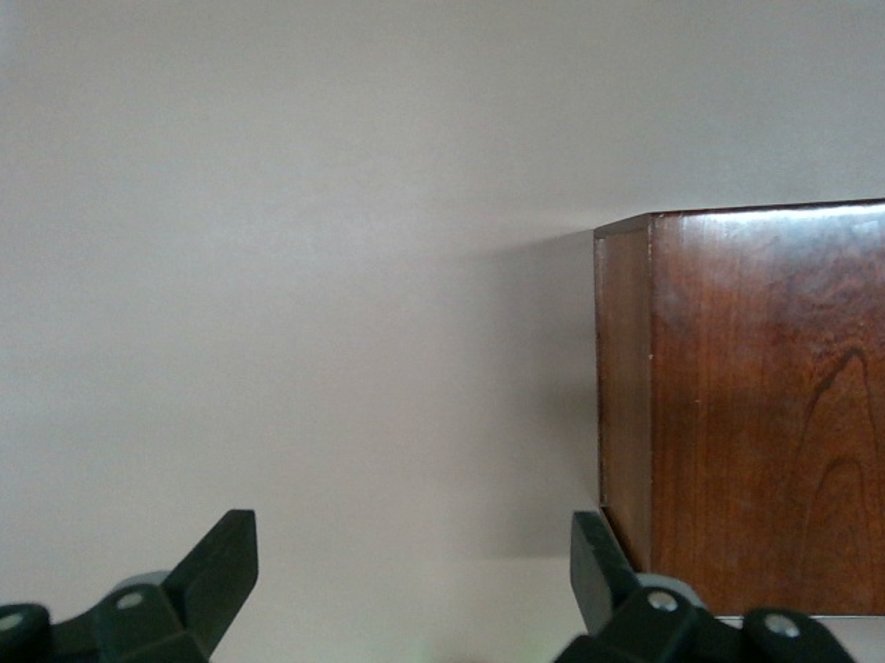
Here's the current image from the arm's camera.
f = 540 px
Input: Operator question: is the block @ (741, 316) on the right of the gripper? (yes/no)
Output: yes
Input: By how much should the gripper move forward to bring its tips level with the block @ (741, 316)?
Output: 260 mm
